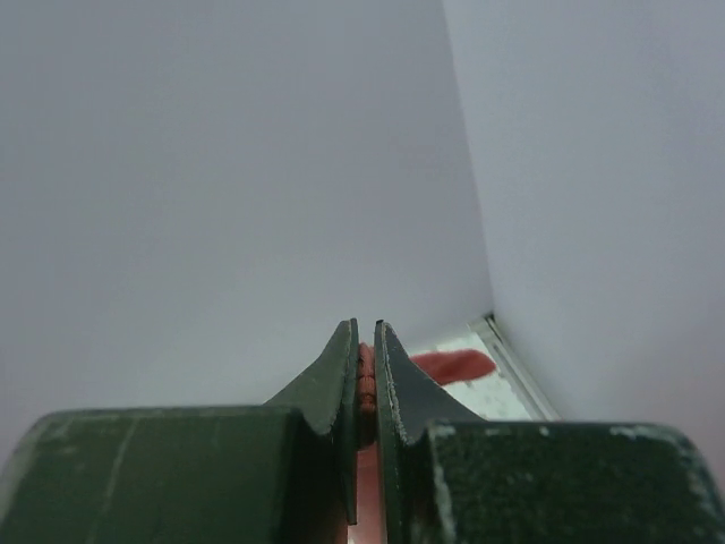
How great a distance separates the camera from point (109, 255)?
676 mm

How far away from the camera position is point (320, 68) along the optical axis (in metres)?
0.60

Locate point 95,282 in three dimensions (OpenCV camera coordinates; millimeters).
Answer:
(-434, 6, 695)

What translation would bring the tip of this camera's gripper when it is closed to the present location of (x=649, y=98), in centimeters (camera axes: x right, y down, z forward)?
(21.4, -15.7, 18.8)

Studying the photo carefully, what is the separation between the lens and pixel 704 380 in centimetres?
39.6

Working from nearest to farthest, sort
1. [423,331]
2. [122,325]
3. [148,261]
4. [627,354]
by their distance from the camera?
[627,354], [148,261], [122,325], [423,331]

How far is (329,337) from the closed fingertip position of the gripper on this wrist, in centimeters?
73.2

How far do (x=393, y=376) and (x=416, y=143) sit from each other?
644mm

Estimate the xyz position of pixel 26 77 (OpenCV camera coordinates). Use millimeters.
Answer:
(-417, -243, 532)

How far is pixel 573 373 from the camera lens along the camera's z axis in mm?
662

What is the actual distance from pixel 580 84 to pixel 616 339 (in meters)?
0.28

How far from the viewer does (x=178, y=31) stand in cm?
54.1

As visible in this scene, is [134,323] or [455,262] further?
[455,262]

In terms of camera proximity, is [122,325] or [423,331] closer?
[122,325]

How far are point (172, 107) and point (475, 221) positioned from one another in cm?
51.4

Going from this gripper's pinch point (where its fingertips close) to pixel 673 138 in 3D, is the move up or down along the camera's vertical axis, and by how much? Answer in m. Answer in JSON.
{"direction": "up", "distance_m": 0.123}

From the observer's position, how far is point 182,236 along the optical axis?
68.7 cm

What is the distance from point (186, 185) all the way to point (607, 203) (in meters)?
0.55

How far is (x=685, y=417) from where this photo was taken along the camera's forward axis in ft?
1.44

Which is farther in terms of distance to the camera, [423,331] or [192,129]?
[423,331]

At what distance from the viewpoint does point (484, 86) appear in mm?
591

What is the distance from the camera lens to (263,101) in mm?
608

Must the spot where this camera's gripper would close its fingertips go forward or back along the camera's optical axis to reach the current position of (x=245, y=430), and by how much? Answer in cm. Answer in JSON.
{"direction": "back", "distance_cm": 11.6}

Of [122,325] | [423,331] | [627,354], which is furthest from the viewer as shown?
[423,331]

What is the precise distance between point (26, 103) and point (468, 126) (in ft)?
1.97

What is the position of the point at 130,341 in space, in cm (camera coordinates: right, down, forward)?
(-41.9, 10.9, 77.0)

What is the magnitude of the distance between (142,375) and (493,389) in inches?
25.26
